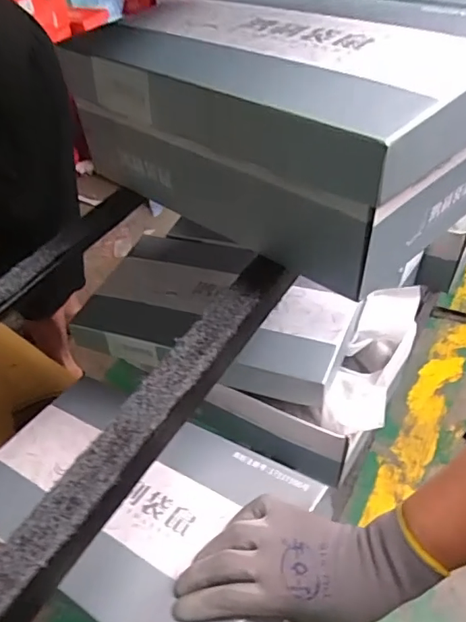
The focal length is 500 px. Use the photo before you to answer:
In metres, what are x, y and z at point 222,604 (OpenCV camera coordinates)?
(-0.007, 0.209, 0.323)

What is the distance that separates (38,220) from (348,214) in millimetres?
1230

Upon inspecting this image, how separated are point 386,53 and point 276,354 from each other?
0.281 m

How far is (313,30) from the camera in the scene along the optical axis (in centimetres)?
40.6

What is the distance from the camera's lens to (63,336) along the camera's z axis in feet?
4.974

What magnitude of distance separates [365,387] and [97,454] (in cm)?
35.0

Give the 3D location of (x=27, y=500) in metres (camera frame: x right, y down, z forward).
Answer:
(-0.199, 0.184, 0.453)

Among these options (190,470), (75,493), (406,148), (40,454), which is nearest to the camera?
(75,493)

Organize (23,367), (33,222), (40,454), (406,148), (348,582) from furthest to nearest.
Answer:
1. (33,222)
2. (23,367)
3. (40,454)
4. (348,582)
5. (406,148)

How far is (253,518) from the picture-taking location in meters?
0.374

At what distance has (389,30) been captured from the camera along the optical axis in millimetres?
389

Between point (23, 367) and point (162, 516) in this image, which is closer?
point (162, 516)

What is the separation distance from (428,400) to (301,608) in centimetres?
133.9

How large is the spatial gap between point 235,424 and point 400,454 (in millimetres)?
996

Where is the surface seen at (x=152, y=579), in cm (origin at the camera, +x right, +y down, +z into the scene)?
(-6.5, 21.6, 36.7)

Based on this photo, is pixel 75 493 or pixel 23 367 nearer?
pixel 75 493

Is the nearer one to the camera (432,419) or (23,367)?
(23,367)

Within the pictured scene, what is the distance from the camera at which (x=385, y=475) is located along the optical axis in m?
1.352

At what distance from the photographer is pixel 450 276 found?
2.614 ft

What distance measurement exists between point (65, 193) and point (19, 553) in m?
1.255

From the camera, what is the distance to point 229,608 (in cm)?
32.2

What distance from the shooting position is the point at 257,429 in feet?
1.891

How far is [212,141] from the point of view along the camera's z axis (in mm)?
381
